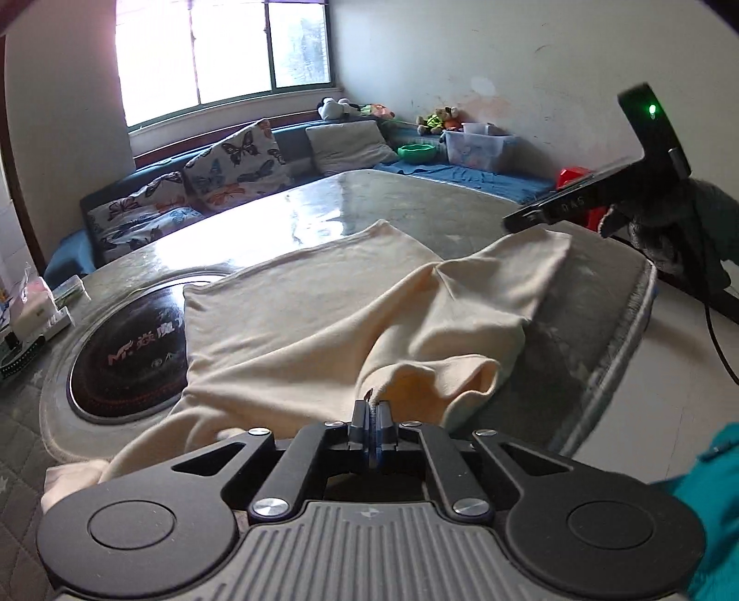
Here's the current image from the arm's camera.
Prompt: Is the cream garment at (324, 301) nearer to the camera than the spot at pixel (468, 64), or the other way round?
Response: cream garment at (324, 301)

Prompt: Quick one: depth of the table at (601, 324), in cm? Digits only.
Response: 28.0

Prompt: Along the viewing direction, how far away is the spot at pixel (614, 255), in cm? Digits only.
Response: 39.5

